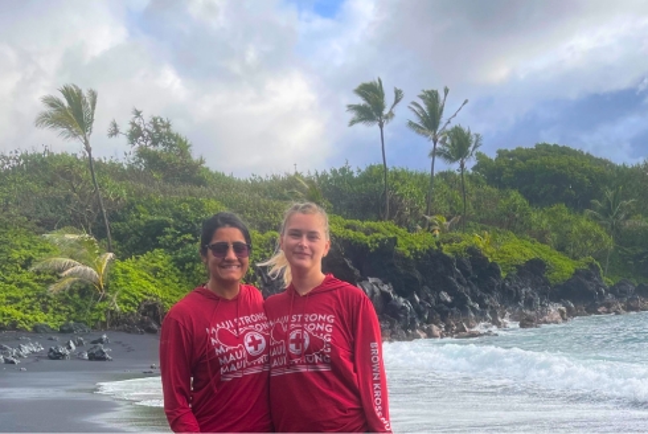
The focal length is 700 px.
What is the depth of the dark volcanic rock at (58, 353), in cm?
1211.7
